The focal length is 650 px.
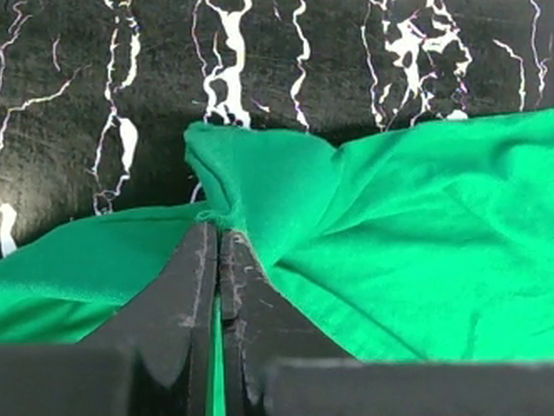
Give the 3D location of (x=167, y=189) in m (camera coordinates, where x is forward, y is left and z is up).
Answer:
(0.334, 0.057, 0.010)

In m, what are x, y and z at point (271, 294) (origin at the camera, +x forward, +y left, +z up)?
(0.108, 0.001, -0.014)

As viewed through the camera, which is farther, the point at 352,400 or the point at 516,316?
the point at 516,316

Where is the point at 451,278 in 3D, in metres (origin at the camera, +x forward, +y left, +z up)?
(0.367, -0.095, -0.038)

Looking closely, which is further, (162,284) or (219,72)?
(219,72)

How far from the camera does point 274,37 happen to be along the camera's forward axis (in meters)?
0.339

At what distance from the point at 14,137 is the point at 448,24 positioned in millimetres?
241

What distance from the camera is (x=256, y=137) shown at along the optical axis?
0.328 m

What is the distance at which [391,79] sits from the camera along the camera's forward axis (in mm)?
358

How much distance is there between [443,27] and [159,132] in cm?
16.8

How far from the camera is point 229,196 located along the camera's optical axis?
0.303 metres

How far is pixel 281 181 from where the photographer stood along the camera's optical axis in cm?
31.2

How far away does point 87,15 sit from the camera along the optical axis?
314 mm

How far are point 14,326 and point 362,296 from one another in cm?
17.8

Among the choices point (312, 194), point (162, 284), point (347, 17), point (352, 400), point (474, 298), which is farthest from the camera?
point (474, 298)

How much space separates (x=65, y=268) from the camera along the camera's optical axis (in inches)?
11.68

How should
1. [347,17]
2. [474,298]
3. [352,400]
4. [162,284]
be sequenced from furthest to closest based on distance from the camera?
[474,298]
[347,17]
[162,284]
[352,400]

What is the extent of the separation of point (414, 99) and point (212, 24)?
119 mm

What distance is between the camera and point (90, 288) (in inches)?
11.61

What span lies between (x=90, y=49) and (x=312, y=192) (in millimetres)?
132

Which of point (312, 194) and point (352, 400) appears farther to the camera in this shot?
point (312, 194)

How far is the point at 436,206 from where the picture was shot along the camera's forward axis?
13.83 inches

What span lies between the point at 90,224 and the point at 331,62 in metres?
0.152
